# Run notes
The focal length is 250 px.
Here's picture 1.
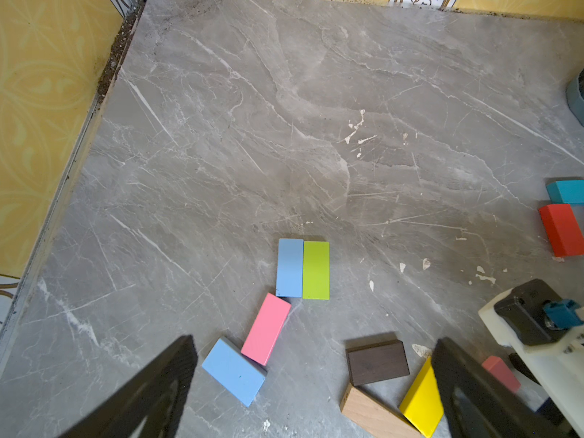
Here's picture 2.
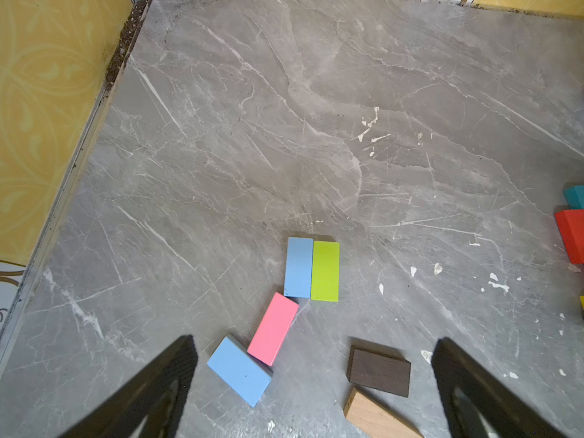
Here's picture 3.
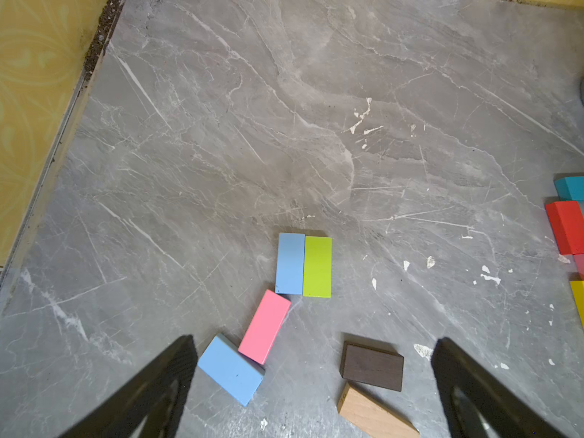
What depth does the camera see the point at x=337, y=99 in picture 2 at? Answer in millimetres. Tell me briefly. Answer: The point at x=337, y=99 in picture 2 sits about 345 millimeters away.
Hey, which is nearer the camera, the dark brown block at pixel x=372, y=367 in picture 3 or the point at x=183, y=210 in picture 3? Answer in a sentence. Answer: The dark brown block at pixel x=372, y=367 in picture 3 is nearer.
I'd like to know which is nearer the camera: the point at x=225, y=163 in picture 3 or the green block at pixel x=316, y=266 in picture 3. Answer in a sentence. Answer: The green block at pixel x=316, y=266 in picture 3 is in front.
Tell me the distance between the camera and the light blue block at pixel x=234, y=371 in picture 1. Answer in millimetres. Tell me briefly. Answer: Estimated at 252 millimeters.
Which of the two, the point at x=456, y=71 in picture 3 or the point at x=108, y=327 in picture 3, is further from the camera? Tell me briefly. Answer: The point at x=456, y=71 in picture 3 is more distant.
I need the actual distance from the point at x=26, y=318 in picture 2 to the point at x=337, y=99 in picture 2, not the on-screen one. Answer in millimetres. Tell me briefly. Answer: Estimated: 436 millimeters.
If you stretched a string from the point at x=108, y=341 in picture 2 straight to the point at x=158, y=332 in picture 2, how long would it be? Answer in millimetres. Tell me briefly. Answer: My estimate is 50 millimeters.
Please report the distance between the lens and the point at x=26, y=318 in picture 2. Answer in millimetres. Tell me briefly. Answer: Somewhere near 284 millimeters.
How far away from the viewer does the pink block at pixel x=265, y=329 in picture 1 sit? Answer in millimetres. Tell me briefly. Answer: 261 millimeters or so.
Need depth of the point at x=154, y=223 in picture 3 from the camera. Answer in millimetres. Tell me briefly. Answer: 293 millimeters or so.
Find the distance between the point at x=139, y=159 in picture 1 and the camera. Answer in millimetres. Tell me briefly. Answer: Roughly 340 millimeters from the viewpoint.
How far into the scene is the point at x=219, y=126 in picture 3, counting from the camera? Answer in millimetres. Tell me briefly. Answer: Approximately 323 millimeters.
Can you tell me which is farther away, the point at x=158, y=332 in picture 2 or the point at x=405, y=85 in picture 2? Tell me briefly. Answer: It would be the point at x=405, y=85 in picture 2.
